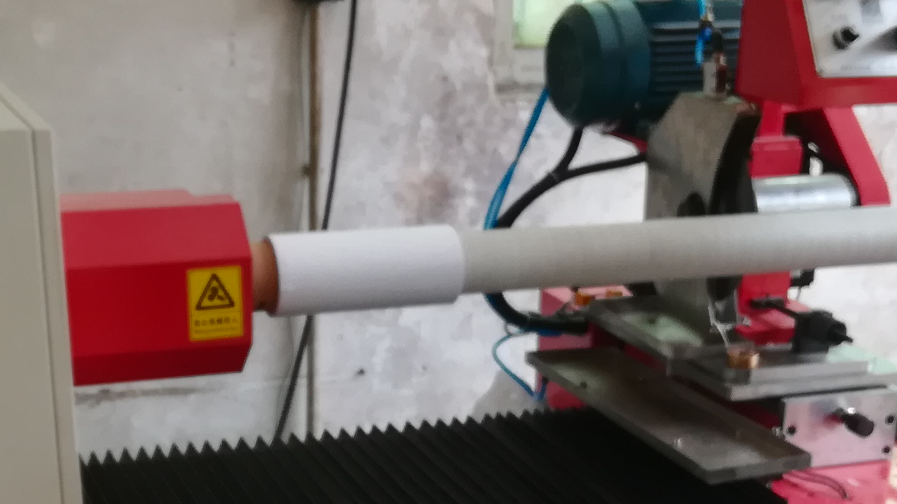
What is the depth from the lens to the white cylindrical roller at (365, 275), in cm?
209.9
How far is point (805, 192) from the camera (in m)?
2.345
